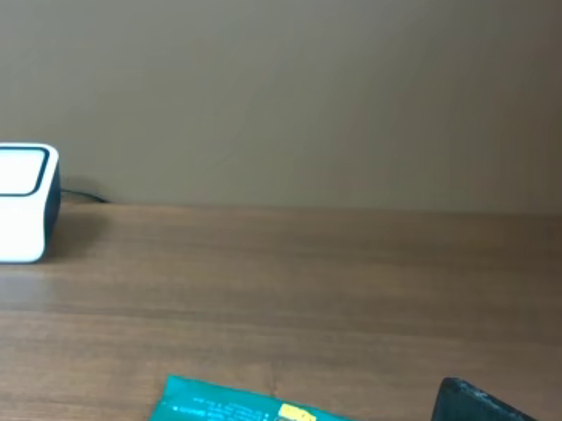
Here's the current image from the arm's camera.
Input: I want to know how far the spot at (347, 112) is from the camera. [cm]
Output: 62 cm
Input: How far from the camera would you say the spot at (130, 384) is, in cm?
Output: 34 cm
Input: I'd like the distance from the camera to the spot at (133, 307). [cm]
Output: 42 cm
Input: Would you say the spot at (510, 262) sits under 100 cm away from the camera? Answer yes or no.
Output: yes
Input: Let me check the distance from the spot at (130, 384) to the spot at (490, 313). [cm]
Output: 32 cm
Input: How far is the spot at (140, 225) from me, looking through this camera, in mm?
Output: 572 mm
